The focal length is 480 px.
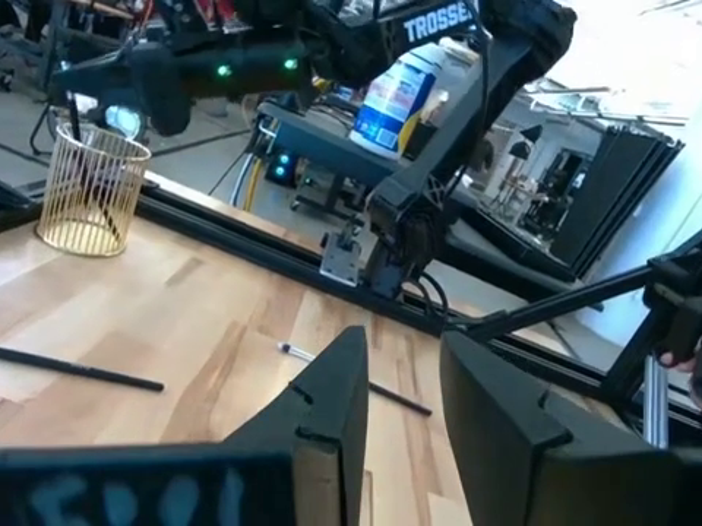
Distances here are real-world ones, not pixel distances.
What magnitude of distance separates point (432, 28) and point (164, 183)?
42.6 cm

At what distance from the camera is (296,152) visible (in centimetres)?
90.7

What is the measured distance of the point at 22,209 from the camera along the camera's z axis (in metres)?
0.439

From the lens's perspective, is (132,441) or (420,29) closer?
(132,441)

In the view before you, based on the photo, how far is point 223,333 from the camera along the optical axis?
424 millimetres

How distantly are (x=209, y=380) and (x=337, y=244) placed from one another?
1.030 ft

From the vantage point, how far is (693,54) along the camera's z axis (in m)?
3.532

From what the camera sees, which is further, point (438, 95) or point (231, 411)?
point (438, 95)

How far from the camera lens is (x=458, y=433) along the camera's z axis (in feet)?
0.290

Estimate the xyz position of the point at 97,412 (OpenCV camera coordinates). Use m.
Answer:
(-0.155, 0.092, 0.292)

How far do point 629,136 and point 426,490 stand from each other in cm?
409.6

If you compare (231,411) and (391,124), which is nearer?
(231,411)

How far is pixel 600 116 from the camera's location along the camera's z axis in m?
3.968

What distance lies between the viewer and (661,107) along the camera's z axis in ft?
12.009

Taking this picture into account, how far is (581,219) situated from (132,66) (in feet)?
13.189

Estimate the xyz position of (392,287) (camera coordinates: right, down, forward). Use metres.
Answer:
(0.054, 0.031, 0.606)

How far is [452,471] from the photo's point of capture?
0.377 m

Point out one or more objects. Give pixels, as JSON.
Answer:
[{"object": "wire cup", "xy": [91, 190]}]
